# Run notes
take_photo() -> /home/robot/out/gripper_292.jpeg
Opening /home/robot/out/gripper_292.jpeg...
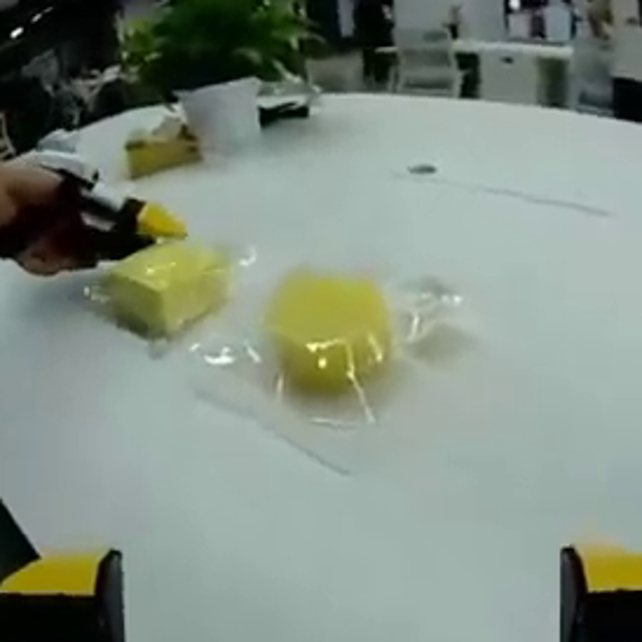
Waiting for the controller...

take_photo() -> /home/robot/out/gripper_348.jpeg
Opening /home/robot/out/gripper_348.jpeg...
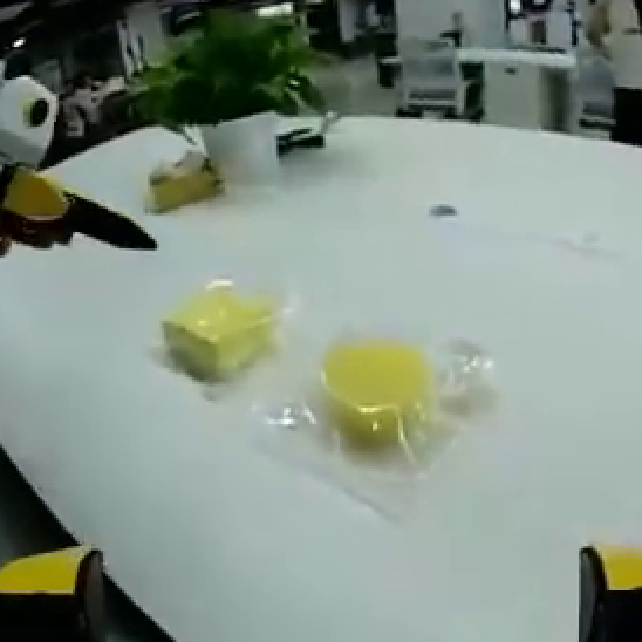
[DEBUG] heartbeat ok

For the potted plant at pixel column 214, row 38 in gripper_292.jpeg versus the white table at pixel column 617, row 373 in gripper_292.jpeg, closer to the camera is the white table.
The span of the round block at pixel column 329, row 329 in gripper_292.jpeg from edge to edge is 77 millimeters.
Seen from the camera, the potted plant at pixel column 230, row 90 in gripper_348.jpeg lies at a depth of 782 millimeters.
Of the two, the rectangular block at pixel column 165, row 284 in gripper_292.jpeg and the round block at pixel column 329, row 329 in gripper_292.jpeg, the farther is the rectangular block.
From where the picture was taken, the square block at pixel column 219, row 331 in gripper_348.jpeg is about 417 millimeters away.
